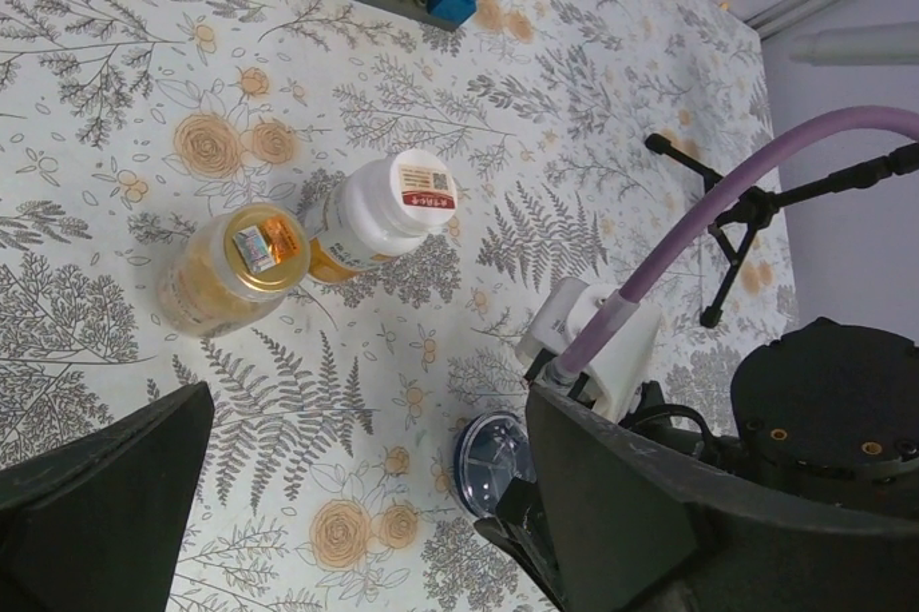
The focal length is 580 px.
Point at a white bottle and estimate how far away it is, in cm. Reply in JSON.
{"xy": [373, 219], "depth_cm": 27.9}
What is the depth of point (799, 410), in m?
0.178
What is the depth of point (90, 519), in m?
0.088
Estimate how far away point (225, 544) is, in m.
0.301
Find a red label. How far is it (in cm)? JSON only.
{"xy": [424, 199], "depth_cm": 27.1}
